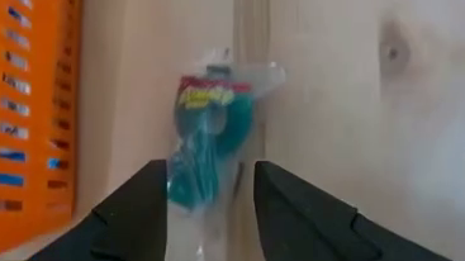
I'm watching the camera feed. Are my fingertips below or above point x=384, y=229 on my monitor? Above.
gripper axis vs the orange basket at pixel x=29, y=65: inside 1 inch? No.
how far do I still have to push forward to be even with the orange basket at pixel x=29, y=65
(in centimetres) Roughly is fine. 3 centimetres.
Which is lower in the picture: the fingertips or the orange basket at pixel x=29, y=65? The fingertips.
